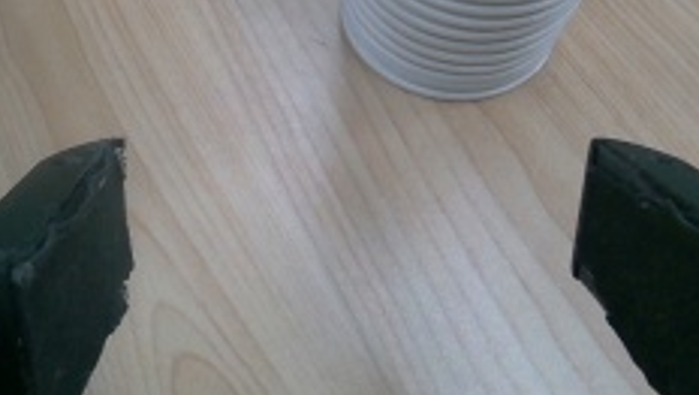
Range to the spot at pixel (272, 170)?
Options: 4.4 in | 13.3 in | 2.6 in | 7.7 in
7.7 in
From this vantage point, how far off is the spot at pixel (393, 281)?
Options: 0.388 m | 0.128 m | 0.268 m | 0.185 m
0.185 m
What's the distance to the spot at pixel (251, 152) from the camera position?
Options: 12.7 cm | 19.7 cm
19.7 cm
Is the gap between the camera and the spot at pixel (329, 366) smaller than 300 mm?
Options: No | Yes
Yes
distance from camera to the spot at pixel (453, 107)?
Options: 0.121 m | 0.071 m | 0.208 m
0.208 m
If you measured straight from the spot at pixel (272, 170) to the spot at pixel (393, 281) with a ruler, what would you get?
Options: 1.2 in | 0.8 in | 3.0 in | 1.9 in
1.9 in
